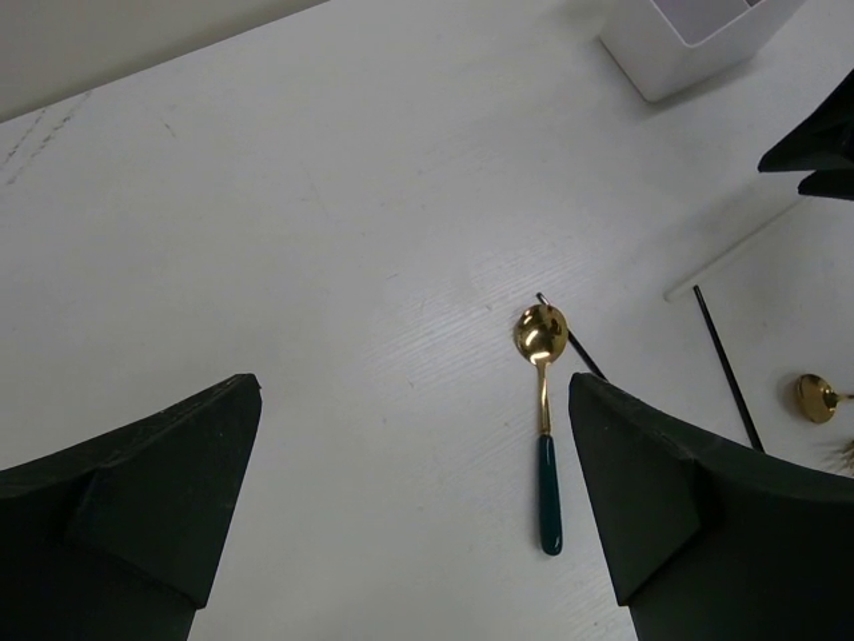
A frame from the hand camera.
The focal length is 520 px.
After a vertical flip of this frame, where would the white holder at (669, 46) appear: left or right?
right

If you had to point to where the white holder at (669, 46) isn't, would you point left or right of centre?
left

